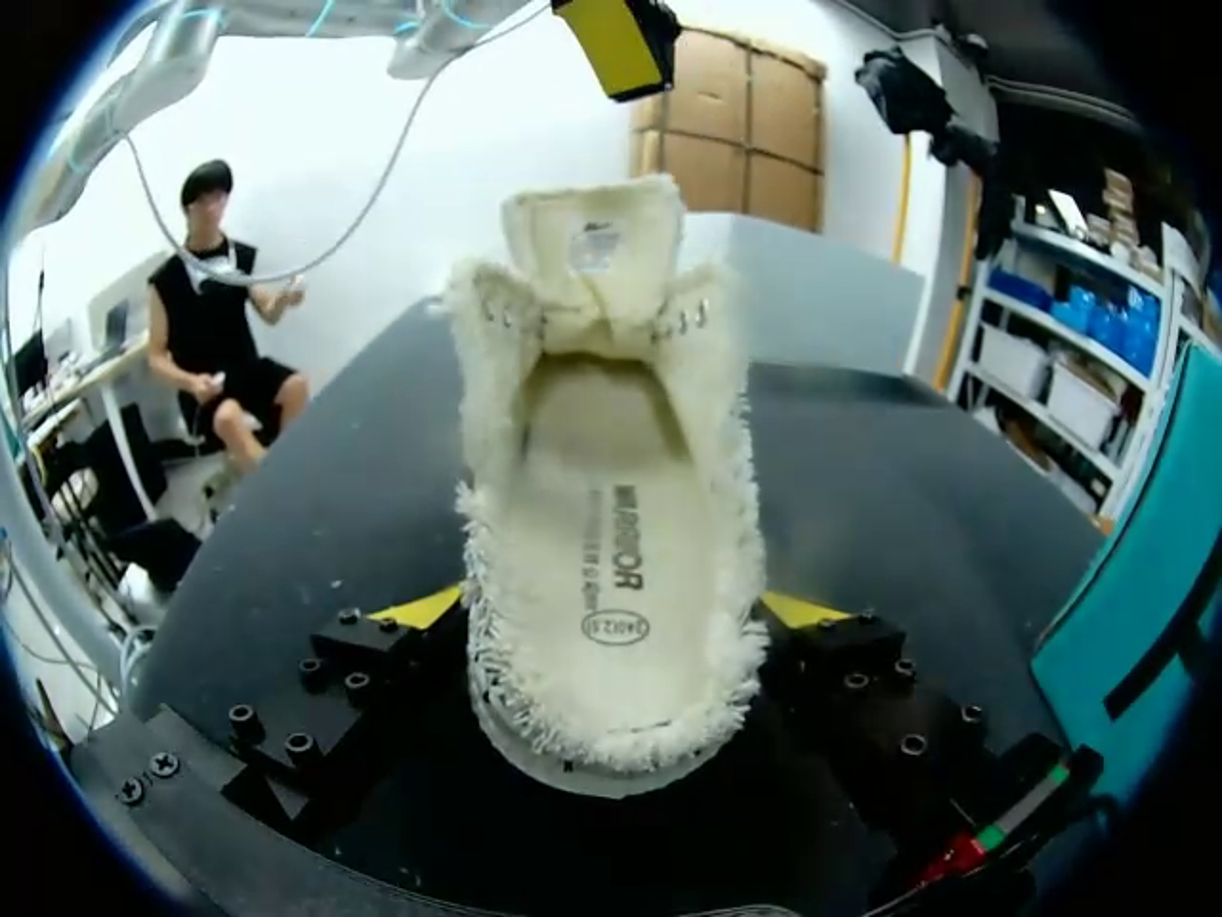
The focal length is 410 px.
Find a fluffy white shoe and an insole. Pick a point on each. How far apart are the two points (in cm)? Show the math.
Fluffy white shoe: at (499, 497), depth ~ 11.0 cm
Insole: at (615, 545), depth ~ 12.3 cm
Difference across the image ~ 3.6 cm
Depth difference = 12.3 - 11.0 = 1.3 cm
Straight-line distance = sqrt(difference across the image**2 + depth difference**2) = sqrt(3.6**2 + 1.3**2) = 3.8 cm
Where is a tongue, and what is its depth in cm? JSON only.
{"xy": [590, 239], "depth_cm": 15.5}
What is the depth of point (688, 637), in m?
0.100
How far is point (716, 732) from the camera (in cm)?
7.2
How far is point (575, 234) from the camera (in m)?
0.154
